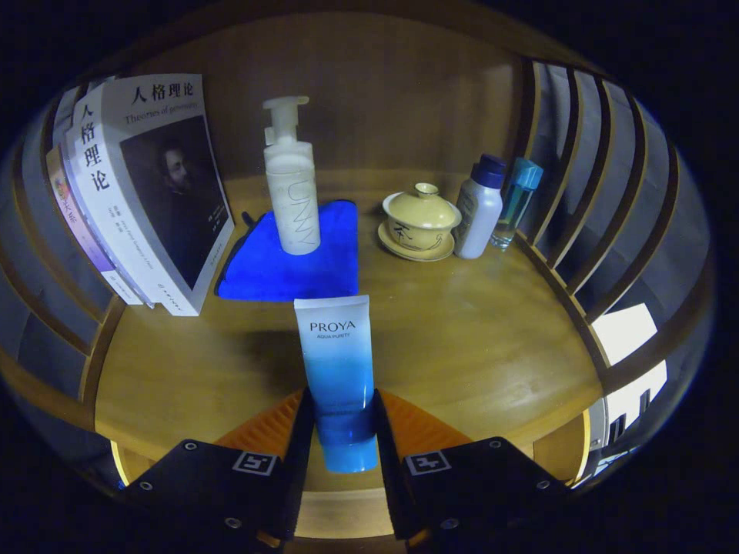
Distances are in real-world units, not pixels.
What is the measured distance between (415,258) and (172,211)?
0.24 meters

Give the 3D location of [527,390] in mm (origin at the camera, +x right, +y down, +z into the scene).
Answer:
(143, 109, 166)

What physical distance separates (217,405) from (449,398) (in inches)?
7.01

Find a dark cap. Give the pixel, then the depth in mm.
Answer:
(489, 171), 207 mm

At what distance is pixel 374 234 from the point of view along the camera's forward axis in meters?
0.31

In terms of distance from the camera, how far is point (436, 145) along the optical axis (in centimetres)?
27.5

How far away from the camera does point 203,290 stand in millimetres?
211

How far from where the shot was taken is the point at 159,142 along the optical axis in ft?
0.37

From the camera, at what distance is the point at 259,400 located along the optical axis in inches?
5.94

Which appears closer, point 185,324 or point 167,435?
point 167,435

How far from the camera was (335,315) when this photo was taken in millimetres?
127

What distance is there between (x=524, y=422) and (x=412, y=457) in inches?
6.23

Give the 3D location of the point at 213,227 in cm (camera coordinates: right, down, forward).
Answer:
(-17.2, -6.7, 23.9)

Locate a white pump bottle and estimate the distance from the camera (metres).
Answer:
(291, 185), 0.185 metres

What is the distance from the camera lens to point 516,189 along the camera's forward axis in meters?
0.25

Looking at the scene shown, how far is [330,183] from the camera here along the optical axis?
299 millimetres

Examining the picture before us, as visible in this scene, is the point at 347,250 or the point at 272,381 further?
the point at 347,250

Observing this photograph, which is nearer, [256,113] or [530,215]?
[256,113]

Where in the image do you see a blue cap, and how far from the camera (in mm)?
[527,172], 220 mm

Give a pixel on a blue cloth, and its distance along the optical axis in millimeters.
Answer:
[296, 269], 224 millimeters

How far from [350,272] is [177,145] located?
0.21m

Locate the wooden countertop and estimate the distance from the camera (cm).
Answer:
(473, 346), 20.0 cm
